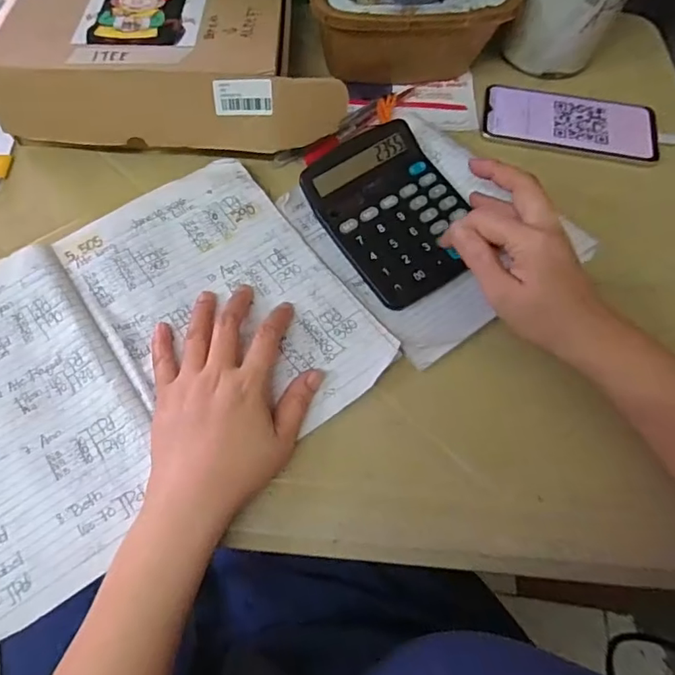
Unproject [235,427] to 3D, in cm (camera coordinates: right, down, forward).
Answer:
(-7.0, 5.9, 34.9)

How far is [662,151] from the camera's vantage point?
0.537 meters

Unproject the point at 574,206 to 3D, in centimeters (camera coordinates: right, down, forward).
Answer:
(23.1, -13.4, 55.6)

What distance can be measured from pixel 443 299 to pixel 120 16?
38.9 cm

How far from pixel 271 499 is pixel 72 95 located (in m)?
0.373

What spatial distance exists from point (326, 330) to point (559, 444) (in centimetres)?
18.3

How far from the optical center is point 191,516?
0.321 m

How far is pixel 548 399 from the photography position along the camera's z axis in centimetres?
40.9

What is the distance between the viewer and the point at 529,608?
1.076 metres

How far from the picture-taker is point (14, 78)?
39.5cm

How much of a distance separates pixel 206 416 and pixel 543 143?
414mm

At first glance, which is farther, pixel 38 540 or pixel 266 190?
pixel 266 190

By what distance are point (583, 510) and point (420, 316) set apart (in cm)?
17.1

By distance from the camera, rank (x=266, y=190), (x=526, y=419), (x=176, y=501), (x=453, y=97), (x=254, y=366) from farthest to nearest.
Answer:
(x=453, y=97) > (x=266, y=190) > (x=526, y=419) > (x=254, y=366) > (x=176, y=501)

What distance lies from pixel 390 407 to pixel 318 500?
0.288 ft

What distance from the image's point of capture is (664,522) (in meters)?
0.393

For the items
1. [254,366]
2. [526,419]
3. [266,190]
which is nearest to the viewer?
[254,366]

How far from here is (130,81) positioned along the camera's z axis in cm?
41.4

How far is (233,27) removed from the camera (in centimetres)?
44.4

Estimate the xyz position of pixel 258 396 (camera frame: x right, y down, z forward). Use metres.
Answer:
(-0.058, 0.040, 0.363)

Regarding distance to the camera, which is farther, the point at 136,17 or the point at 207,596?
the point at 207,596

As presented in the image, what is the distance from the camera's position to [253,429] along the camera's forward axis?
354 millimetres

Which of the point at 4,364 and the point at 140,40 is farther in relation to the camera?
the point at 140,40
